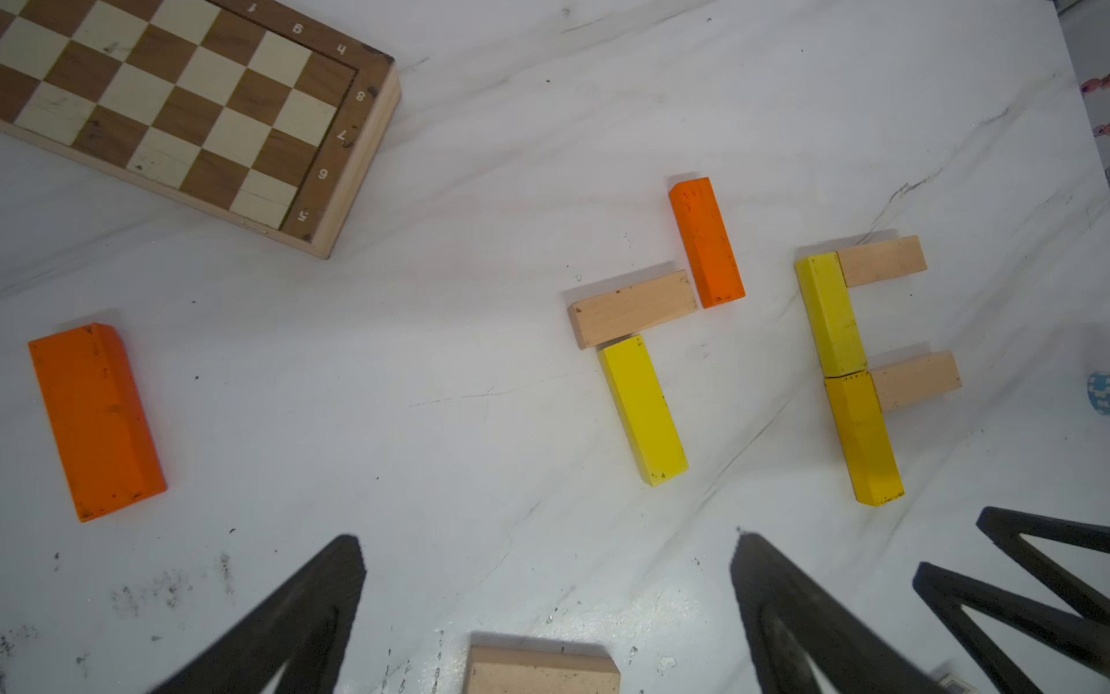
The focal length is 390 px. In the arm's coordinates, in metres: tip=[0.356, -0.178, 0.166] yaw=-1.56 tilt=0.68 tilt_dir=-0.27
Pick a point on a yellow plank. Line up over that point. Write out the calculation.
Yellow plank: at (626, 362)
Spot straight below the gripper: (497, 470)
Error right in the image ~ 0.082 m
Error up in the image ~ 0.063 m
Image right, in the arm's axes = (cos(yaw), sin(yaw)) = (cos(-1.56), sin(-1.56)) = (0.011, -1.000)
Image up, in the arm's axes = (-sin(yaw), cos(yaw)) = (1.000, 0.011)
Move = error right * image right + error up * image up = 0.082 * (0.011, -1.000) + 0.063 * (1.000, 0.011) = (0.064, -0.081) m
Target = tip + move = (0.356, -0.178) + (0.064, -0.081) = (0.420, -0.259) m
Length of the move = sqrt(0.064**2 + (-0.081)**2) = 0.103 m
Lined up already (within 0.02 m)? 0.103 >= 0.02, so no
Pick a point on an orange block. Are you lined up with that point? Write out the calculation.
Orange block: at (707, 244)
Spot straight below the gripper: (497, 470)
Error right in the image ~ 0.148 m
Error up in the image ~ 0.144 m
Image right, in the arm's axes = (cos(yaw), sin(yaw)) = (cos(-1.56), sin(-1.56)) = (0.011, -1.000)
Image up, in the arm's axes = (-sin(yaw), cos(yaw)) = (1.000, 0.011)
Move = error right * image right + error up * image up = 0.148 * (0.011, -1.000) + 0.144 * (1.000, 0.011) = (0.146, -0.146) m
Target = tip + move = (0.356, -0.178) + (0.146, -0.146) = (0.502, -0.324) m
Length of the move = sqrt(0.146**2 + (-0.146)**2) = 0.206 m
Lined up (within 0.02 m)? 0.206 >= 0.02, so no
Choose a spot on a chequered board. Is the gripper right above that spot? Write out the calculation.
Chequered board: at (182, 90)
Spot straight below the gripper: (497, 470)
Error right in the image ~ -0.175 m
Error up in the image ~ 0.195 m
Image right, in the arm's axes = (cos(yaw), sin(yaw)) = (cos(-1.56), sin(-1.56)) = (0.011, -1.000)
Image up, in the arm's axes = (-sin(yaw), cos(yaw)) = (1.000, 0.011)
Move = error right * image right + error up * image up = -0.175 * (0.011, -1.000) + 0.195 * (1.000, 0.011) = (0.193, 0.177) m
Target = tip + move = (0.356, -0.178) + (0.193, 0.177) = (0.549, -0.001) m
Length of the move = sqrt(0.193**2 + 0.177**2) = 0.262 m
Lined up (within 0.02 m)? 0.262 >= 0.02, so no
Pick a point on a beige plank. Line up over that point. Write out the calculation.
Beige plank: at (919, 379)
Spot straight below the gripper: (497, 470)
Error right in the image ~ 0.329 m
Error up in the image ~ 0.054 m
Image right, in the arm's axes = (cos(yaw), sin(yaw)) = (cos(-1.56), sin(-1.56)) = (0.011, -1.000)
Image up, in the arm's axes = (-sin(yaw), cos(yaw)) = (1.000, 0.011)
Move = error right * image right + error up * image up = 0.329 * (0.011, -1.000) + 0.054 * (1.000, 0.011) = (0.058, -0.328) m
Target = tip + move = (0.356, -0.178) + (0.058, -0.328) = (0.414, -0.506) m
Length of the move = sqrt(0.058**2 + (-0.328)**2) = 0.333 m
Lined up already (within 0.02 m)? 0.333 >= 0.02, so no
